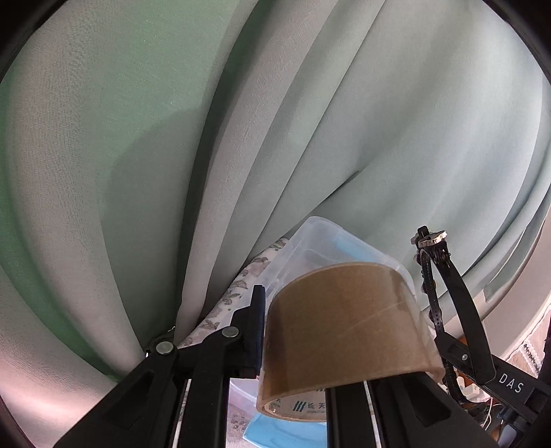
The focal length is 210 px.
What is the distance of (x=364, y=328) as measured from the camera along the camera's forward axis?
0.197 feet

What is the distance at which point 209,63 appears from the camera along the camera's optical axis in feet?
0.515

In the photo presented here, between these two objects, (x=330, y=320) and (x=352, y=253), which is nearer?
(x=330, y=320)

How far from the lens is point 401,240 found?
0.385 metres

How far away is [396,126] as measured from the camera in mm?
284

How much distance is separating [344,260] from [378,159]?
0.618ft

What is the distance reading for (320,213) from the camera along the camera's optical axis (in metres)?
0.429

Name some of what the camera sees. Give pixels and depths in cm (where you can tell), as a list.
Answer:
- clear plastic container (324,241)
- brown tape roll (348,327): 6.2 cm

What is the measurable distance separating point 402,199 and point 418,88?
0.214 m

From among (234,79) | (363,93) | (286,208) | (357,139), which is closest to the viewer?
(234,79)

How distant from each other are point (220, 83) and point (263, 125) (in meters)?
0.082

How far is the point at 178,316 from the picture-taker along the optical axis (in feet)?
1.137

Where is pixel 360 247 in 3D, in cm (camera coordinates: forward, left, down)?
(33.6, -14.5, 1.7)

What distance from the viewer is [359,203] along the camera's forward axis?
377 mm

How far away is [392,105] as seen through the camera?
27.4 centimetres

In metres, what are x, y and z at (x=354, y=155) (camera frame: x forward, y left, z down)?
(0.341, -0.143, -0.146)

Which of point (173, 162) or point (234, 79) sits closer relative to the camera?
point (234, 79)

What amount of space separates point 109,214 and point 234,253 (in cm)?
22.4
